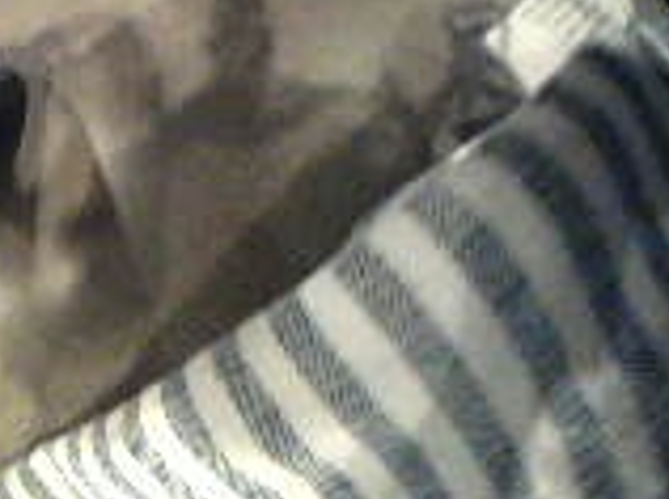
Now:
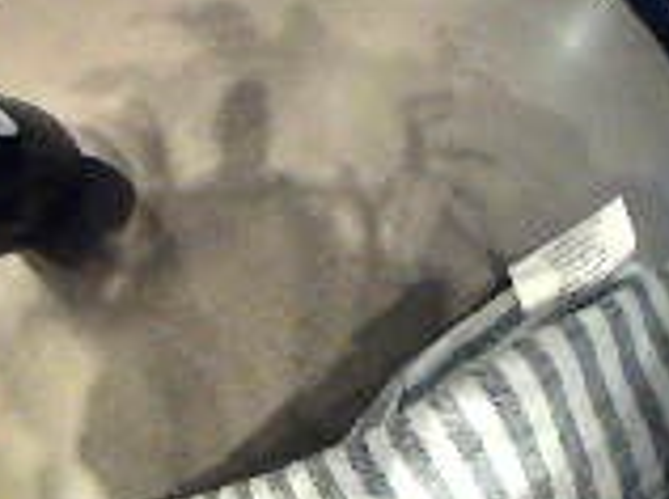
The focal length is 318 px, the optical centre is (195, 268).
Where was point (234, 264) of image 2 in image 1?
[142, 123]
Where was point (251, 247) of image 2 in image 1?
[162, 103]
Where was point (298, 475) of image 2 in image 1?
[199, 372]
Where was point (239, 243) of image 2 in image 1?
[148, 101]
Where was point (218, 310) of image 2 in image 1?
[122, 178]
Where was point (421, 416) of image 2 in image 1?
[393, 229]
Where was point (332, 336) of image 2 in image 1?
[265, 187]
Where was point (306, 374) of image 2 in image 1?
[233, 242]
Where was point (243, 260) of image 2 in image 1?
[152, 117]
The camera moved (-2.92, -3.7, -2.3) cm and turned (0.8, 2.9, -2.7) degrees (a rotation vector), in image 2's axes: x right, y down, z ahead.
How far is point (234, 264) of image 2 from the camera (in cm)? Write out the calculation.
In image 1: (142, 123)
Lens distortion: too large to triangulate
Estimated depth ≈ 10.3 cm
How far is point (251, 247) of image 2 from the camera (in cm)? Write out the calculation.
In image 1: (162, 103)
Lens distortion: too large to triangulate
Estimated depth ≈ 10.3 cm
